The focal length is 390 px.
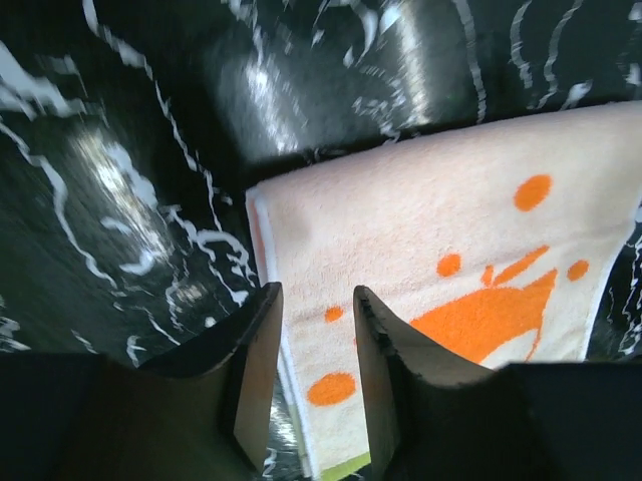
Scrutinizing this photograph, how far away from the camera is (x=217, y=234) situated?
18.3 centimetres

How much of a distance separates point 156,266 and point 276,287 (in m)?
0.076

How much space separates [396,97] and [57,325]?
18.8 cm

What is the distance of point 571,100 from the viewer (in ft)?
0.713

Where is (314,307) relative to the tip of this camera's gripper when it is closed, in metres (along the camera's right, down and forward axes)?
(-0.002, 0.015, 0.064)

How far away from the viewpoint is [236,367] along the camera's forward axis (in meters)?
0.075

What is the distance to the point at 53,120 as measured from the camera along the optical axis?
0.142 metres

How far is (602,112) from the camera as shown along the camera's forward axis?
0.221 metres

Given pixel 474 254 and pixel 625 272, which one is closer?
pixel 474 254

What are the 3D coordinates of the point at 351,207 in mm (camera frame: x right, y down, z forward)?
(14, -18, 194)

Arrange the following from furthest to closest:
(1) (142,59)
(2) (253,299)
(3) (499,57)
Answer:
(3) (499,57)
(1) (142,59)
(2) (253,299)

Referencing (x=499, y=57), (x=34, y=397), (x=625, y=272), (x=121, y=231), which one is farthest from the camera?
(x=625, y=272)

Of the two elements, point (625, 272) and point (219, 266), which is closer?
point (219, 266)

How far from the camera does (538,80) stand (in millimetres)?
204

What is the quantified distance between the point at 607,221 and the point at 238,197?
24.4 cm

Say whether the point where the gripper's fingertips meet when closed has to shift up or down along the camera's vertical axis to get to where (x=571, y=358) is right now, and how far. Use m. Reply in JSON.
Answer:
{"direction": "down", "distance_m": 0.078}

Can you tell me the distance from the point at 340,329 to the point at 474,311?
0.316 feet

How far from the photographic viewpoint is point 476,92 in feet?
0.639

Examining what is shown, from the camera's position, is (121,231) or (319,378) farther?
(319,378)

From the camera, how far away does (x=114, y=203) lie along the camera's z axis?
16.2cm

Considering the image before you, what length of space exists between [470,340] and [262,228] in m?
0.175

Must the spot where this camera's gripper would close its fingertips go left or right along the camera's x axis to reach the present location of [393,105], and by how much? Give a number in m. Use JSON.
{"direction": "right", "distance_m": 0.035}

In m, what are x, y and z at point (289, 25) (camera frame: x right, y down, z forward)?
(-0.013, -0.087, 0.154)

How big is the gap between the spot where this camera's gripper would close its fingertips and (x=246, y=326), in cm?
5.4

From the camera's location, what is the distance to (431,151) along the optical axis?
19.4cm

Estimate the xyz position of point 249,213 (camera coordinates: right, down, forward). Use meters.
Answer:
(-0.034, -0.014, 0.181)

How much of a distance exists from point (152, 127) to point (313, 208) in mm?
77
